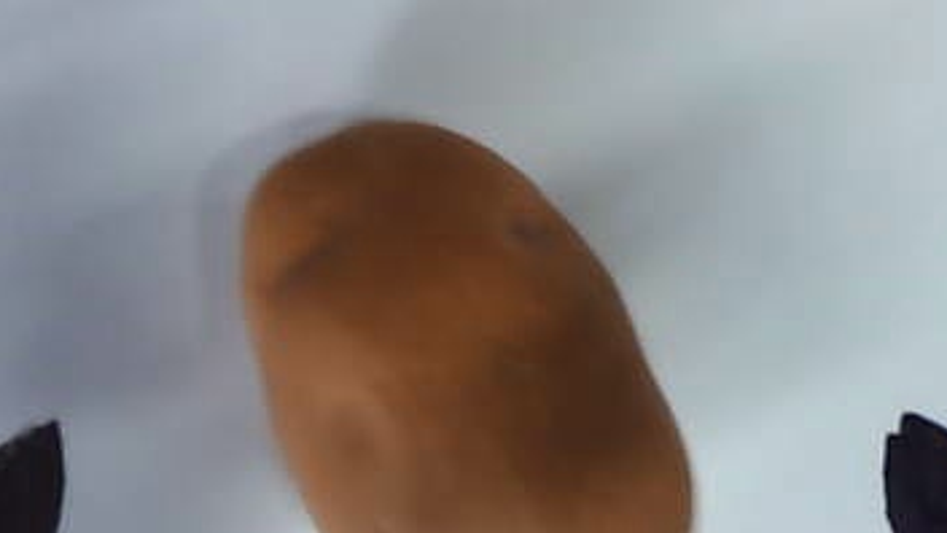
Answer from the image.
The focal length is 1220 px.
> If the gripper moves 1.6 cm in the direction it points, is it still short of the potato, or not? Yes or no?
yes
